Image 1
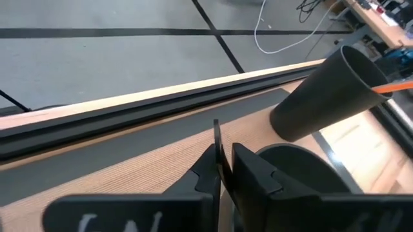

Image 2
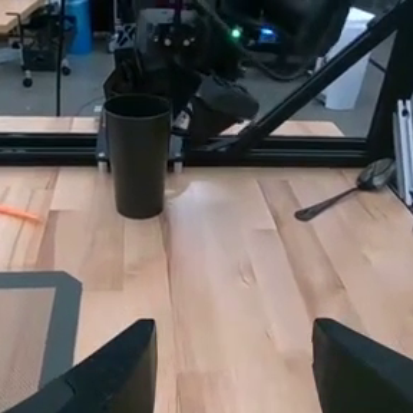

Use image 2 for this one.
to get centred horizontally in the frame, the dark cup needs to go right.
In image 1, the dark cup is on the right.
